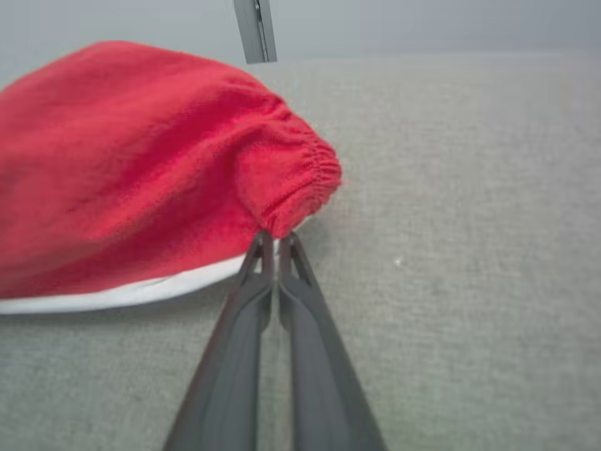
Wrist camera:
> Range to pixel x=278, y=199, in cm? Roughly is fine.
11 cm
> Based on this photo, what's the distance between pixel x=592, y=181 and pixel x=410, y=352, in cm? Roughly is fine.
13 cm
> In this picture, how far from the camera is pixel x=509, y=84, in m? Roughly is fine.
0.22 m
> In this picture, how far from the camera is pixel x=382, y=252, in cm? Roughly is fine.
13 cm
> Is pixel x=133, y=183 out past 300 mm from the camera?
nope
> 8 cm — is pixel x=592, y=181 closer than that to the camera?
nope
